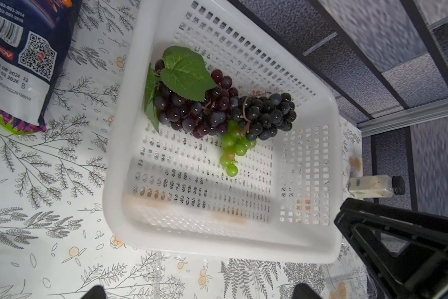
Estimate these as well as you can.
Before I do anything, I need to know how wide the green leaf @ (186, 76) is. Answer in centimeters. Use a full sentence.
From the image, the width of the green leaf @ (186, 76) is estimated at 6.7 centimeters.
